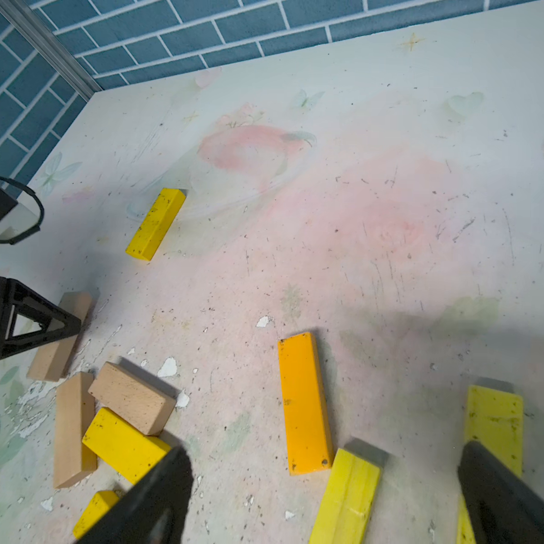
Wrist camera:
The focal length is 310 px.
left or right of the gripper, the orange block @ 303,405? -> left
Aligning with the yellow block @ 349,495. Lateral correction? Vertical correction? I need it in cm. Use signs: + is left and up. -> [-2.0, -10.7]
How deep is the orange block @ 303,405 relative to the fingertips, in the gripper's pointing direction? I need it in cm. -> 9.8
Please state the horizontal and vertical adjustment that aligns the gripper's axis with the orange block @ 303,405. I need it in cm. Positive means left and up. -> [1.0, -8.6]
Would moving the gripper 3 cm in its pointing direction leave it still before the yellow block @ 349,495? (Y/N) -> Y
